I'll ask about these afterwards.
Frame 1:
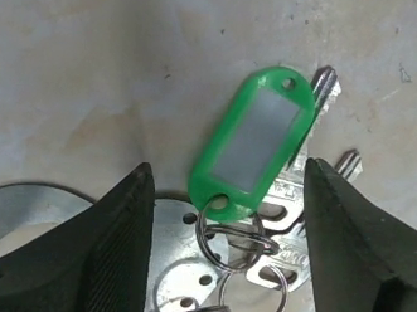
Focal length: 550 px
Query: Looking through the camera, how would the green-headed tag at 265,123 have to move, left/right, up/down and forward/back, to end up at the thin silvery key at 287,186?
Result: Right: 0.3 inches / down: 0.8 inches / forward: 0.5 inches.
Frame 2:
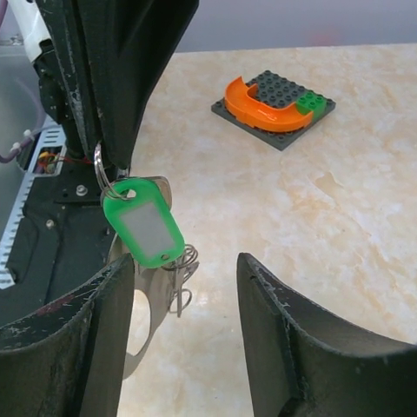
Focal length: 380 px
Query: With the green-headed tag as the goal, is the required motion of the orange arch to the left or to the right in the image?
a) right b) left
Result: b) left
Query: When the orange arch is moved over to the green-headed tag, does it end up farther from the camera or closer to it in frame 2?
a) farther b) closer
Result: b) closer
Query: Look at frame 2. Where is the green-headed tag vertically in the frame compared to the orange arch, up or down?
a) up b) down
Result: b) down
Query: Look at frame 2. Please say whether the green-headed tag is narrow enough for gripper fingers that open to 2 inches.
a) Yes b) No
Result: a) Yes
